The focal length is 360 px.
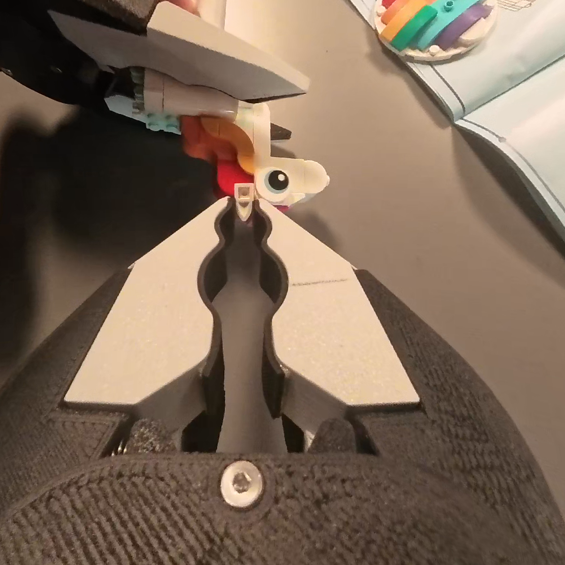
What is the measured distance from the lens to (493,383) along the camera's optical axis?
7.42 inches

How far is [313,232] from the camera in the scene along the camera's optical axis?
194 mm

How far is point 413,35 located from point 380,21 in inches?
0.96

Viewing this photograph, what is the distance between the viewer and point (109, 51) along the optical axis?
0.129 m

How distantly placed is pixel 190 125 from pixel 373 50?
12.7cm

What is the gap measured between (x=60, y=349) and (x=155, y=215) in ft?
0.446

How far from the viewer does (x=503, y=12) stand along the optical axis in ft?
0.635

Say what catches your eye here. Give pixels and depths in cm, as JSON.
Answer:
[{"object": "open instruction booklet", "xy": [560, 92], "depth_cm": 18.8}, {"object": "grey table", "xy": [350, 176], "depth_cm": 19.6}, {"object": "round rainbow build", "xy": [434, 13], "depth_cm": 18.4}, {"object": "lego unicorn", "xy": [285, 176], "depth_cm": 15.4}]

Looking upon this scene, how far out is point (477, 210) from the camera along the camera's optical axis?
0.637ft

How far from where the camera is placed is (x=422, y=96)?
199mm

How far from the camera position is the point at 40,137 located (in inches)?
7.80

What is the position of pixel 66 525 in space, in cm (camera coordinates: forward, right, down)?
(4.8, -2.8, 3.0)

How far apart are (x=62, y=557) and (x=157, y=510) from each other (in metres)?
0.012

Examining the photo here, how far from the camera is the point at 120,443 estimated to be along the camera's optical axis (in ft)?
0.203

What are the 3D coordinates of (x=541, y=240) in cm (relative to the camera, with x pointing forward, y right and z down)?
(19.3, 12.6, -2.4)
